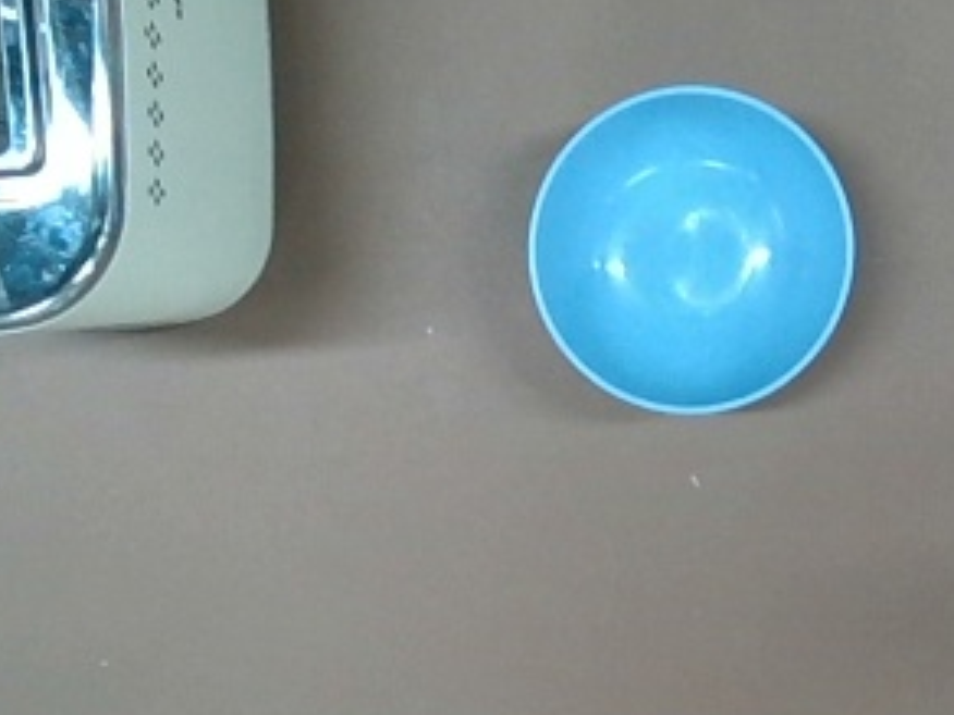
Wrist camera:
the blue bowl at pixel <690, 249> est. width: 13.8cm
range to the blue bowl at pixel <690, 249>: 56.1cm
